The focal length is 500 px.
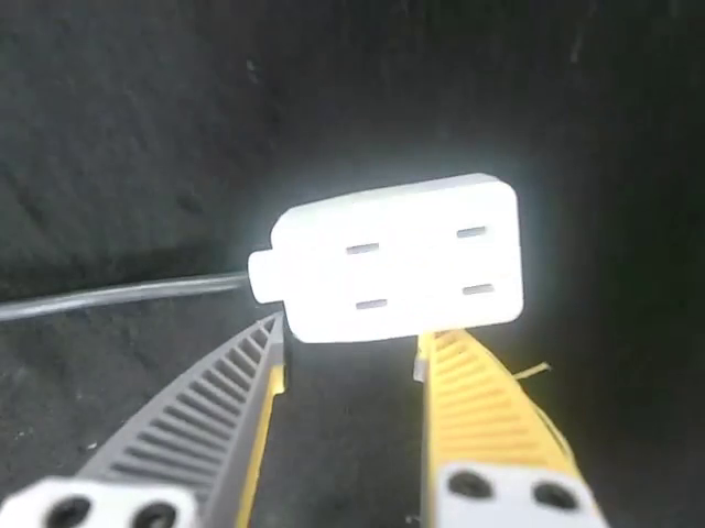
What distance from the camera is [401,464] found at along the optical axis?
0.15 meters

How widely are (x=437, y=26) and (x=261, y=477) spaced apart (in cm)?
12.9

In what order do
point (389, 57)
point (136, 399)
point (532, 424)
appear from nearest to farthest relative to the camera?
1. point (532, 424)
2. point (389, 57)
3. point (136, 399)

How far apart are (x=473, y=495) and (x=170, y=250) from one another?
0.09 m

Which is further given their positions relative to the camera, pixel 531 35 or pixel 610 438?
pixel 610 438

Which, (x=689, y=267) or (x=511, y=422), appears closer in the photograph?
(x=511, y=422)

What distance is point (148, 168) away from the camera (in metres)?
0.12

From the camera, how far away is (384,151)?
0.12 metres

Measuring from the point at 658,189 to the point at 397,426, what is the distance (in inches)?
3.55

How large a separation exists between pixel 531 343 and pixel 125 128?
0.375 ft

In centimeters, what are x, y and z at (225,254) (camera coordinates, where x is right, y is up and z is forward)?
(-2.9, 0.1, 12.5)

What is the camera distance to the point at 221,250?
0.12 m

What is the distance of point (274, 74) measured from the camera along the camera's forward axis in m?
0.11

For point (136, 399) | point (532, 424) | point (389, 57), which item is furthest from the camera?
point (136, 399)

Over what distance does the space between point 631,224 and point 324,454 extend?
0.10m

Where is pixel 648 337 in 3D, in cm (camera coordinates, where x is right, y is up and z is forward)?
(8.1, -2.1, 13.2)

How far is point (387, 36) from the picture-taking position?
0.355 ft

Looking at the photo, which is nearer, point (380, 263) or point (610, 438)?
point (380, 263)

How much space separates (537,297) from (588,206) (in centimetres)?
2.6

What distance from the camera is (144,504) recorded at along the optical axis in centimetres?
6.8

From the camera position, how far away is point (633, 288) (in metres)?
0.13

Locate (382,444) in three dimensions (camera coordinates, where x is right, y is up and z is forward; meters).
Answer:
(0.012, -0.054, 0.144)

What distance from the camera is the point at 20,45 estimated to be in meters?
0.11
